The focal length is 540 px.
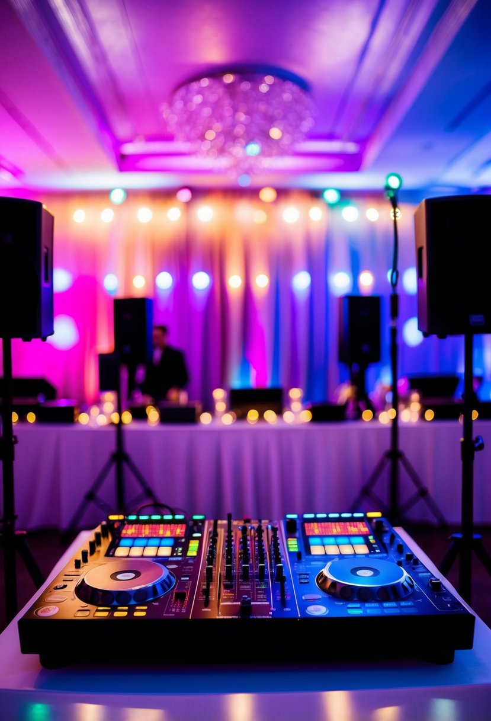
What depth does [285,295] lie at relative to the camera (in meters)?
6.44

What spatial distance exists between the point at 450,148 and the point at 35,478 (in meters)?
4.44

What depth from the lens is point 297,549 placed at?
1202 mm

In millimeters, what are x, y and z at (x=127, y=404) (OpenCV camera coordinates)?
(-1113, 411, 5098)

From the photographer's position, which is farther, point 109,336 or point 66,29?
point 109,336

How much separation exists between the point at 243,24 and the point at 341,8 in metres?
0.59

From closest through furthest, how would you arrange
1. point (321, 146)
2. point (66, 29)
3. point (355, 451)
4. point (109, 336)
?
1. point (66, 29)
2. point (355, 451)
3. point (321, 146)
4. point (109, 336)

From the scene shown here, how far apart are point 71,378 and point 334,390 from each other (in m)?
3.15

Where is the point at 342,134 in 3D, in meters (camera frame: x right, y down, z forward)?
(0.93, -2.18, 5.20)

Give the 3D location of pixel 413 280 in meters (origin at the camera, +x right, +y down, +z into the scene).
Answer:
(2.04, -0.97, 6.55)

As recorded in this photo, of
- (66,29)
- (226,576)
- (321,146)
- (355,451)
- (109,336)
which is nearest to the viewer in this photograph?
(226,576)

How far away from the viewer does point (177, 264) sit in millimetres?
6355

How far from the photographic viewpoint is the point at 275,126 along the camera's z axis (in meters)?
4.15

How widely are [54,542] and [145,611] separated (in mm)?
3196

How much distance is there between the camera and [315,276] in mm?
6457

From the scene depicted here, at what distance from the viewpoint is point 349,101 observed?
14.7 feet

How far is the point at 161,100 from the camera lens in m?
4.42

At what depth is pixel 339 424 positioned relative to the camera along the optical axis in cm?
400

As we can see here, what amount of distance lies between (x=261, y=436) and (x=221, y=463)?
13.9 inches

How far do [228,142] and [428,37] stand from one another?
1.58 meters

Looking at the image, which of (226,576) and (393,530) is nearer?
(226,576)

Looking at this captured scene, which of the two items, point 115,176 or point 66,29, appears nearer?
point 66,29

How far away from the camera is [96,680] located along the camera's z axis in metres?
0.91
